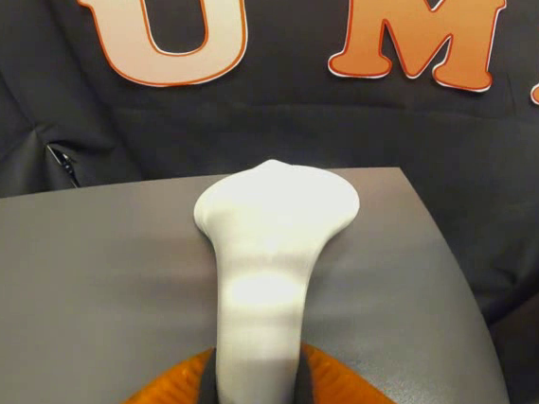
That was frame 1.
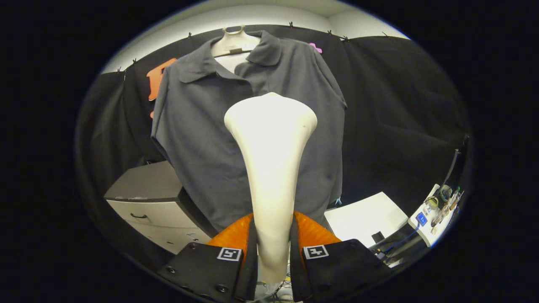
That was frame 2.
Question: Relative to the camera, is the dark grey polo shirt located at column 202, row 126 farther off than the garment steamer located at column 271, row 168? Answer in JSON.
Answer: {"answer": true}

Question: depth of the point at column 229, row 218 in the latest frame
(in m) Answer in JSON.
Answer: {"answer_m": 0.347}

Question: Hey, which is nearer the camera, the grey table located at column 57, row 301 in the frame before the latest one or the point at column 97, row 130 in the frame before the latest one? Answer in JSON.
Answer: {"answer": "grey table located at column 57, row 301 in the frame before the latest one"}

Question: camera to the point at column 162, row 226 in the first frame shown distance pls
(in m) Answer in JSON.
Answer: {"answer_m": 0.220}

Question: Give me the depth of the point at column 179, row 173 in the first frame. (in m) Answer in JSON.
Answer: {"answer_m": 0.790}

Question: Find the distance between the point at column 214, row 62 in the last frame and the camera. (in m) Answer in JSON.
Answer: {"answer_m": 0.207}

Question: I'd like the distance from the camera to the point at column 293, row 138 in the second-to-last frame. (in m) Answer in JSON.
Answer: {"answer_m": 0.679}

